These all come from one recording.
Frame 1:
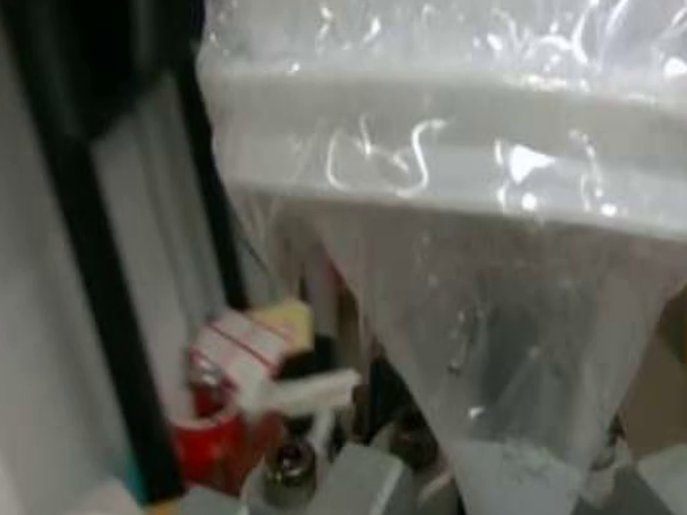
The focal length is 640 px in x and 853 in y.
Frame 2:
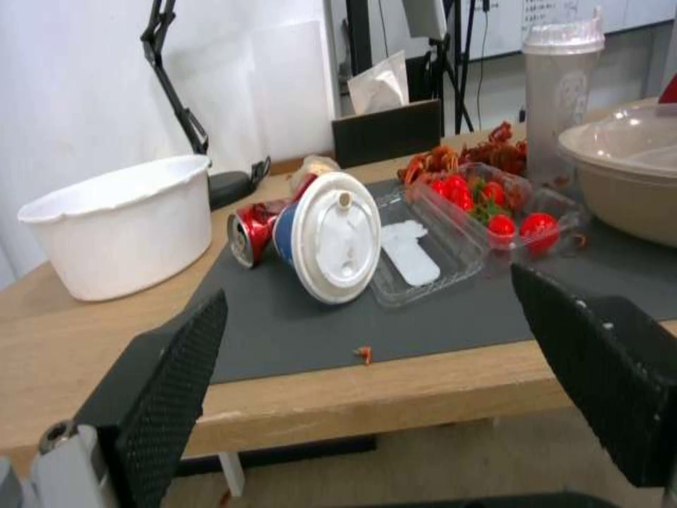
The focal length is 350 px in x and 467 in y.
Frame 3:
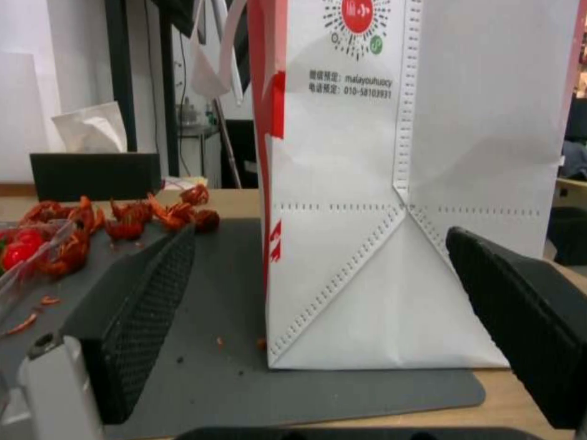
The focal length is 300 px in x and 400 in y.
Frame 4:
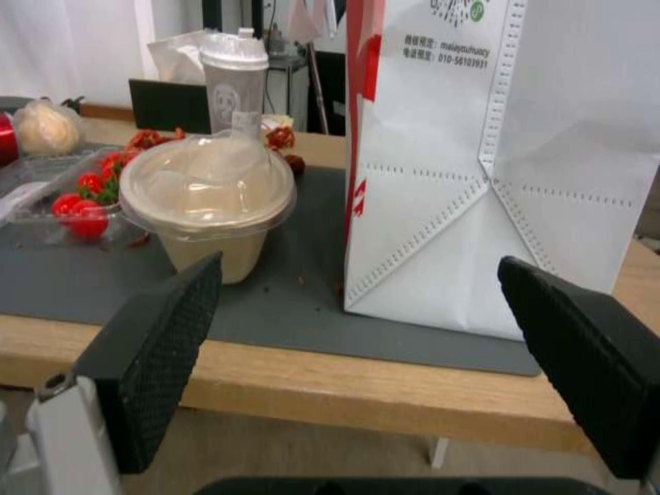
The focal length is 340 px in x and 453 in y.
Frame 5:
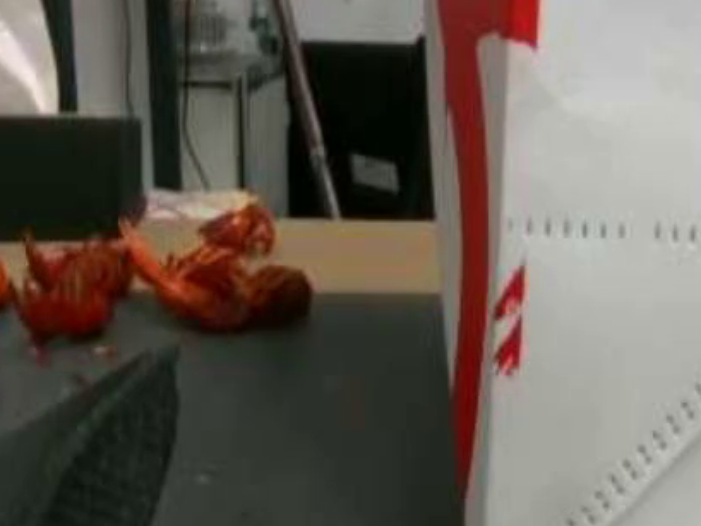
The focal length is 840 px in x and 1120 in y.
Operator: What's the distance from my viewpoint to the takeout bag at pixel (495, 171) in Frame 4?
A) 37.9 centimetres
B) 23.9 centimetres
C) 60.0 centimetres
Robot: B) 23.9 centimetres
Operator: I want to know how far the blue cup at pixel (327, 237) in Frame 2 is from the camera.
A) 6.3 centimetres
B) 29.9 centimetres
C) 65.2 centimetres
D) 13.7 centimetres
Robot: B) 29.9 centimetres
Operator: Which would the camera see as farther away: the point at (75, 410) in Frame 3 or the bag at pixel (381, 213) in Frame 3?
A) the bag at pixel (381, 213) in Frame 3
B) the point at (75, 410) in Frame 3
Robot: A) the bag at pixel (381, 213) in Frame 3
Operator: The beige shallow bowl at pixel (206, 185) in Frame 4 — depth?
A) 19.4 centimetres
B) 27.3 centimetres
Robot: B) 27.3 centimetres
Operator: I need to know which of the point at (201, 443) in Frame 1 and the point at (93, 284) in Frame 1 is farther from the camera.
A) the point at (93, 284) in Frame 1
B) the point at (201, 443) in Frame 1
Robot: B) the point at (201, 443) in Frame 1
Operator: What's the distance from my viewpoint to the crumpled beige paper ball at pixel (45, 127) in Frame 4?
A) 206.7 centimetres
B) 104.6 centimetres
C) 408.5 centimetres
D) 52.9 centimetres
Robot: D) 52.9 centimetres
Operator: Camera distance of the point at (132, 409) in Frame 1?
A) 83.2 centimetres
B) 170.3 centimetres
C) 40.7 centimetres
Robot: A) 83.2 centimetres
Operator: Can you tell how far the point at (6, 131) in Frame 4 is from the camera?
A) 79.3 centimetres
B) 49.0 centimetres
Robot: B) 49.0 centimetres
